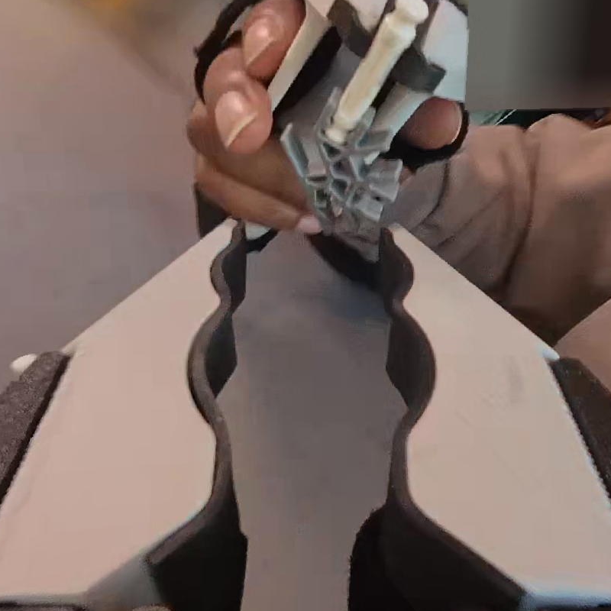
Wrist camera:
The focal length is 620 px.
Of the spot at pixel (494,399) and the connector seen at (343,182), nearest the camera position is the spot at pixel (494,399).
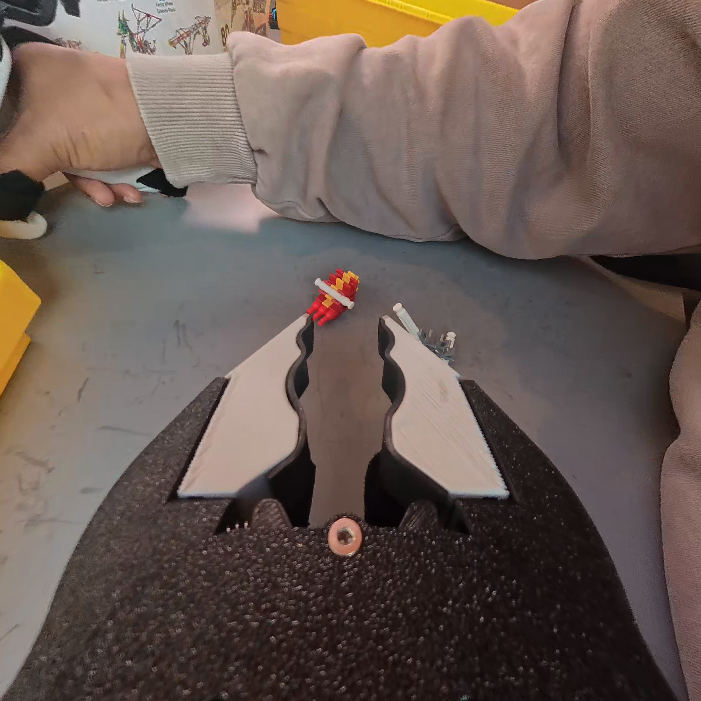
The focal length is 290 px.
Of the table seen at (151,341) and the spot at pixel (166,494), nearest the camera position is the spot at pixel (166,494).
